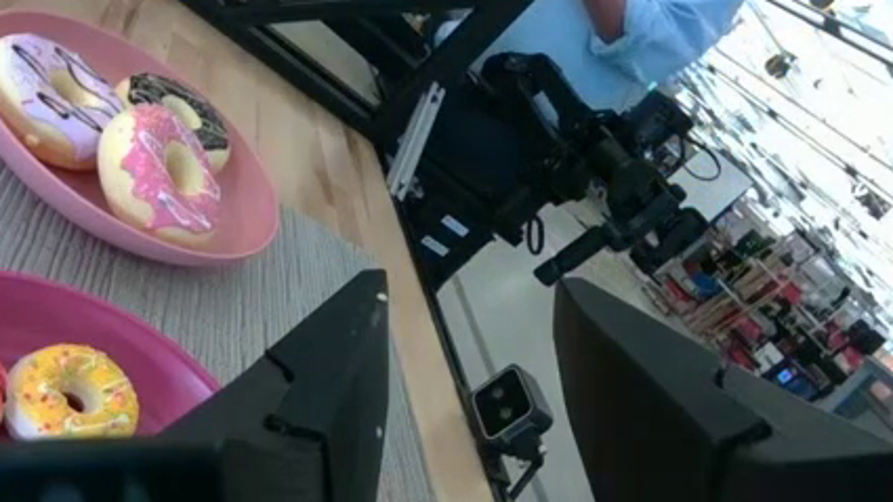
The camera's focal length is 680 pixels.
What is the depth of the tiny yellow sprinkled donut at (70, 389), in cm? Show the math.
True size ≈ 4.4 cm
Edge pixels: (8, 393), (132, 389)
Size in the image = √((132 − 8)² + (393 − 389)²) = 124 px
Depth = focal length × true size / size in the image = 680 × 4.4 / 124 = 24.1 cm
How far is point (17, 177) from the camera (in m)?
0.34
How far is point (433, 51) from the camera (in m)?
0.78
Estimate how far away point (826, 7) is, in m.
3.85
